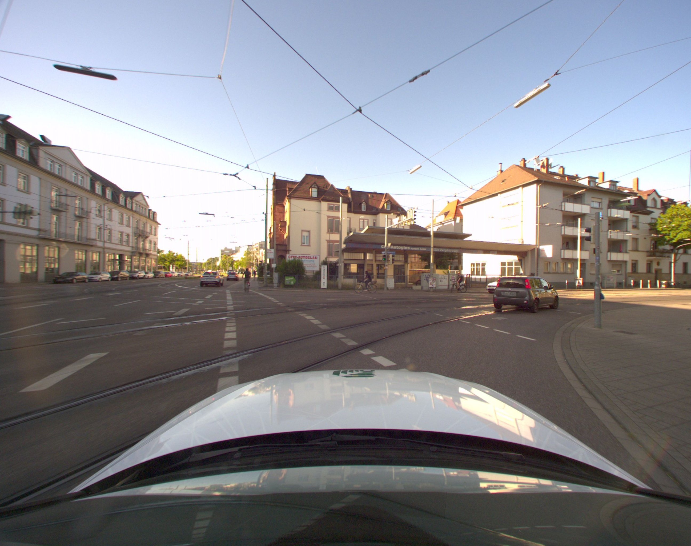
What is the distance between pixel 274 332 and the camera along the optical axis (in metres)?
6.35

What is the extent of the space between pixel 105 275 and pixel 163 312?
41696 millimetres

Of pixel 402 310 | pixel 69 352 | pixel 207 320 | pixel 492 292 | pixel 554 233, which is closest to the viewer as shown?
pixel 69 352

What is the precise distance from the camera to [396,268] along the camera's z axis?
3767 cm

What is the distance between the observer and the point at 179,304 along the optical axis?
11564 mm

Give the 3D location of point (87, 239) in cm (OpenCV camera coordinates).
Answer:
(-4042, -492, 3982)

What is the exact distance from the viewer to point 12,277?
28.0 meters

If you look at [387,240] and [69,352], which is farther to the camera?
[387,240]

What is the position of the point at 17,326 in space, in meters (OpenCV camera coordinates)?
(-8.74, 1.42, 6.78)

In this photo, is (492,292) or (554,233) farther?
(554,233)

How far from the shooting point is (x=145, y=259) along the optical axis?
6018cm

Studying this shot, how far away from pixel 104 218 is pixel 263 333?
5638 cm

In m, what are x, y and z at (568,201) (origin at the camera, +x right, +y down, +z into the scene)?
(28.39, -9.01, 33.62)

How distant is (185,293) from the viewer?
16.6 metres

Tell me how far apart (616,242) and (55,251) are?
7611cm

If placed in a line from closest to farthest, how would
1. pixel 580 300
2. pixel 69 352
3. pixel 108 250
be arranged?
1. pixel 69 352
2. pixel 580 300
3. pixel 108 250

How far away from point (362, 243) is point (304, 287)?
6.68 metres

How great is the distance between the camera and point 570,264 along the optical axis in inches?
1314

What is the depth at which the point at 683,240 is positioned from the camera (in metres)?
33.7

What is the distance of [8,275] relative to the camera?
2745 cm

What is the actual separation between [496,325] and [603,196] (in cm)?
4055

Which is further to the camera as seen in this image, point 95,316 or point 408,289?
point 408,289

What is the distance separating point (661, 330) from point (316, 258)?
1194 inches
